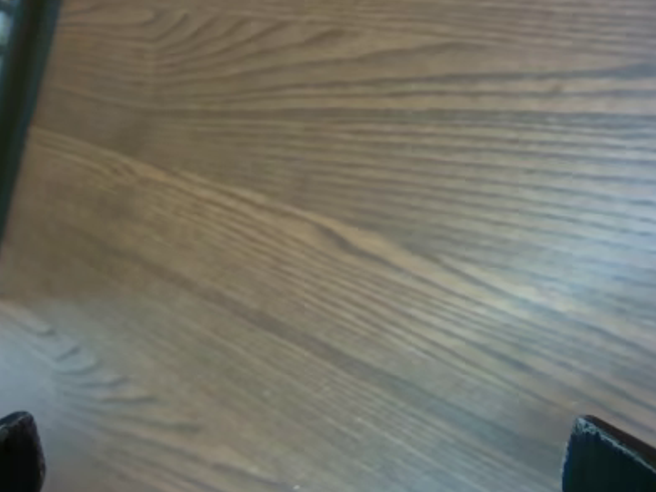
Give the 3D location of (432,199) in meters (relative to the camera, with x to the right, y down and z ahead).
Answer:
(0.059, -0.026, 0.311)

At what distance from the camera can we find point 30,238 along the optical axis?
1.602 feet

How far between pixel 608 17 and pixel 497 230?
0.392 ft

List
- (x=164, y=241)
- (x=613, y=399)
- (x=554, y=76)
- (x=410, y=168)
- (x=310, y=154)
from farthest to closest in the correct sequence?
(x=164, y=241) > (x=310, y=154) > (x=410, y=168) > (x=554, y=76) > (x=613, y=399)

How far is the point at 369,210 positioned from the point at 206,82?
17.2cm

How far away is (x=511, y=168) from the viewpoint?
293mm

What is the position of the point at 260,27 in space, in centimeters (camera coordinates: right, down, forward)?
(-4.9, -15.7, 38.7)

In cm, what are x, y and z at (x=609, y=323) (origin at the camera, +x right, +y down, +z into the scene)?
(13.3, 3.7, 26.3)

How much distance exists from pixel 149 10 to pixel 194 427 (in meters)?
0.337

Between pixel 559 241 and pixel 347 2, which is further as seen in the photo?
pixel 347 2

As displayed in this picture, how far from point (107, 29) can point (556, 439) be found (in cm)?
46.6

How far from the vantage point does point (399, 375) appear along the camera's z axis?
12.14 inches

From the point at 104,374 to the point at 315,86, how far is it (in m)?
0.275

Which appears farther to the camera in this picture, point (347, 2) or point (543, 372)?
point (347, 2)

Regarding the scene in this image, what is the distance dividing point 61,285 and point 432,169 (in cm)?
33.7

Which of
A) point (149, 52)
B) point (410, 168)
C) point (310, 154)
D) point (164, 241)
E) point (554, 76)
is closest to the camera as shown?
point (554, 76)

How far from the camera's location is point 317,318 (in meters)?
0.337

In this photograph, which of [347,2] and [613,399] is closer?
[613,399]

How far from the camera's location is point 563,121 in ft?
0.930

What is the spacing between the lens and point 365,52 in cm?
34.3

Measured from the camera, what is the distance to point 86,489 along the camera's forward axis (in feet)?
1.371

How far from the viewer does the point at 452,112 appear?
0.312 meters

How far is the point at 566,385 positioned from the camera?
268 millimetres
